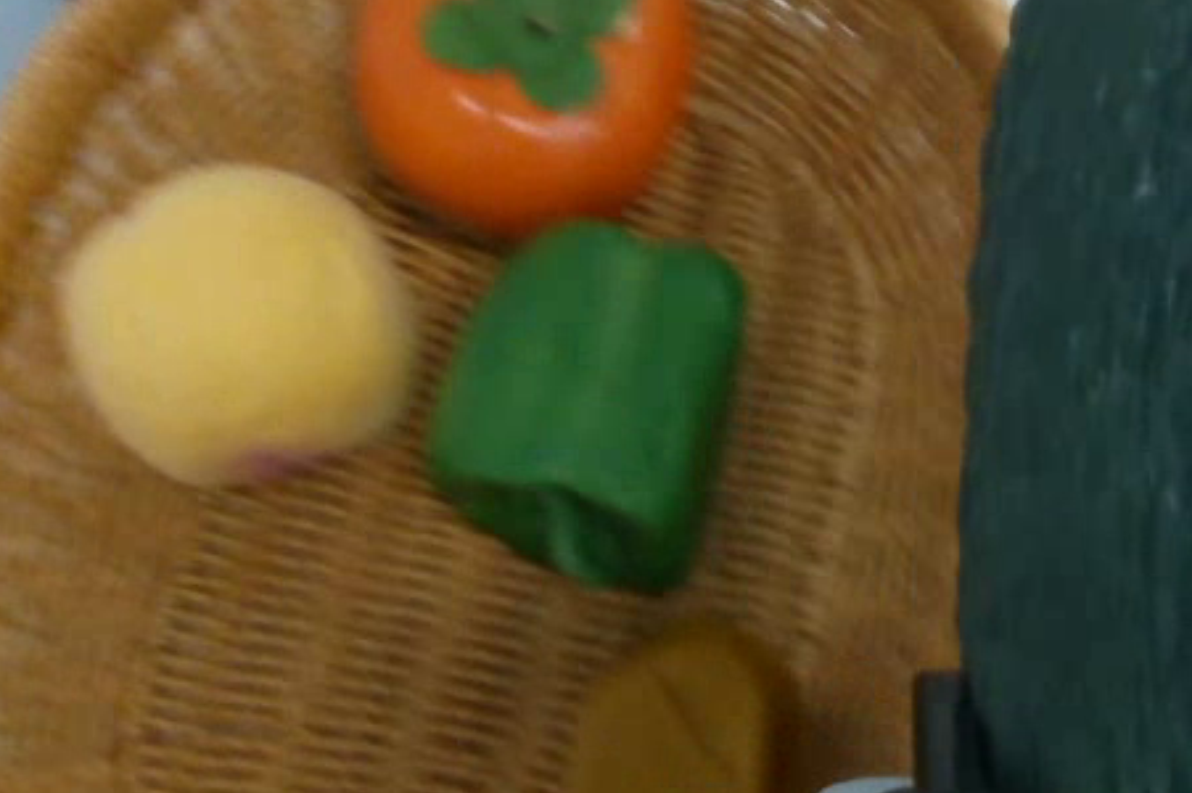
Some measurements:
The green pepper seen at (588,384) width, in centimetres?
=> 6.4 centimetres
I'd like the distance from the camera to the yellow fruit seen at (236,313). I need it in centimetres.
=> 36.4 centimetres
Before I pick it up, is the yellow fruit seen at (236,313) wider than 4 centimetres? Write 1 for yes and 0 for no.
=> 1
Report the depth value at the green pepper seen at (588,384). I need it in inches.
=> 14.6 inches
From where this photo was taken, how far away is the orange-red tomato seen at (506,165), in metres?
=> 0.396 metres
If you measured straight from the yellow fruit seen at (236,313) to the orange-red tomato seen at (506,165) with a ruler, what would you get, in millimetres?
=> 76 millimetres
